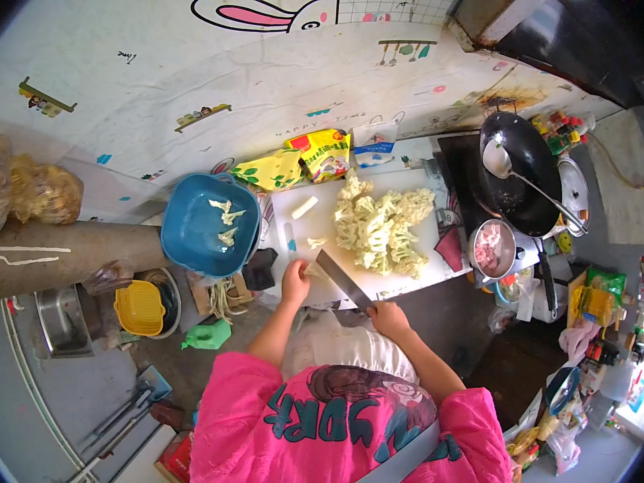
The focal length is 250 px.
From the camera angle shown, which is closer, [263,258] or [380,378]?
[380,378]

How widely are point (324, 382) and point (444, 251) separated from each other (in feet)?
1.72

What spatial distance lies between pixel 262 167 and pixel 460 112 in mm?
545

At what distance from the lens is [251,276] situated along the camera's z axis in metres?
0.66

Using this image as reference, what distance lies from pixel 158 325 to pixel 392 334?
0.90 meters

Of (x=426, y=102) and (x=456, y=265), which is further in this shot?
(x=456, y=265)

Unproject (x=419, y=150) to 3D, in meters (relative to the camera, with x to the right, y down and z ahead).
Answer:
(0.294, -0.274, 0.672)

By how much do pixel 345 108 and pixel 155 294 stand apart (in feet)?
3.01

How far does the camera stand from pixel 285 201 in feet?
2.16

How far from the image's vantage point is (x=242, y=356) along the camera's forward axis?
1.131ft

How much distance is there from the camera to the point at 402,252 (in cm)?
61.9

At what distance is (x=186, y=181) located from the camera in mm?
531

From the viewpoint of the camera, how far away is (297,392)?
278 millimetres

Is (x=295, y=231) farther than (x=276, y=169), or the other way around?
(x=295, y=231)

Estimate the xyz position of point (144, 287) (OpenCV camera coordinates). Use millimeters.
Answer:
(-714, 176, 803)

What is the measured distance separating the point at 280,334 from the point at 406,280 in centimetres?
37.3

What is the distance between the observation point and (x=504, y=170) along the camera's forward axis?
0.51 meters

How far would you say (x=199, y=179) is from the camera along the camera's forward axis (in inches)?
21.20

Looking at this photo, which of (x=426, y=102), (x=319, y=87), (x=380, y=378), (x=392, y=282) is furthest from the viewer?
(x=392, y=282)

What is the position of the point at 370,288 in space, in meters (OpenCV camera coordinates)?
(0.130, 0.126, 0.654)

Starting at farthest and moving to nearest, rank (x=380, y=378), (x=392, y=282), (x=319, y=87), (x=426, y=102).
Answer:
(x=392, y=282) → (x=426, y=102) → (x=319, y=87) → (x=380, y=378)

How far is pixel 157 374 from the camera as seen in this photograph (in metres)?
1.21

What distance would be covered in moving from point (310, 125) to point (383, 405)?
0.49 metres
